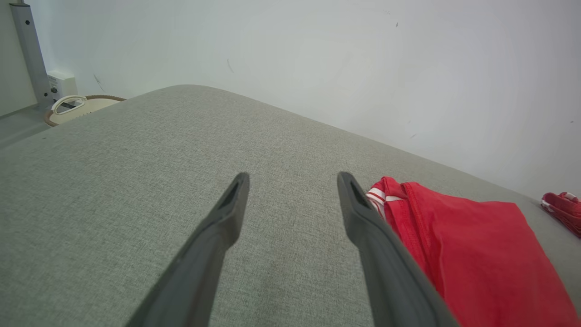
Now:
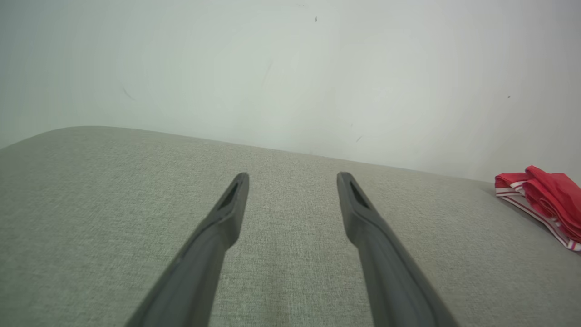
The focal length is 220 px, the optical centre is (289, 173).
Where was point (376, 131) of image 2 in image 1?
[432, 131]
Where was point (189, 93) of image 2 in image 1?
[278, 74]
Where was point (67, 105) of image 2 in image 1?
[182, 69]
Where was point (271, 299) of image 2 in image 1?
hidden
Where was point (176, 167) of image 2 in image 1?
[279, 124]
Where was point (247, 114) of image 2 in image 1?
[320, 98]
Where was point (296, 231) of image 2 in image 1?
[365, 179]
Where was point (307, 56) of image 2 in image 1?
[384, 55]
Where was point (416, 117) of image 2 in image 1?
[474, 125]
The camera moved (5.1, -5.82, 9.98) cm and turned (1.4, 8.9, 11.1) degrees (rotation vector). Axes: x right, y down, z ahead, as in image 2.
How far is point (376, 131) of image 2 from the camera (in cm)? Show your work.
Match in image 1: (432, 131)
Lens distortion: small
Without the rotation = (432, 131) rotated by (-1.4, -8.9, -11.1) degrees = (378, 118)
Disparity in y = 118 - 131 = -13 px
Pixels from centre = 118 - 173 = -55 px
Depth = (focal length * move down - pixels from centre * move ahead) / disparity = (220 * (-5.82) - (-55) * 9.98) / (-13) = (-1280.4 - (-548.9)) / (-13) = -731.5 / (-13) = 56.3 cm
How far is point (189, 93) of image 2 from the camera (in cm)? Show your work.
Match in image 1: (278, 74)
Lens distortion: small
Without the rotation = (278, 74) rotated by (-1.4, -8.9, -11.1) degrees = (225, 85)
Disparity in x = 225 - 189 = 36 px
Pixels from centre = 225 - 289 = -64 px
Depth = (focal length * move right - pixels from centre * move ahead) / disparity = (220 * 5.1 - (-64) * 9.98) / 36 = (1122 - (-638.72)) / 36 = 1760.72 / 36 = 48.9 cm
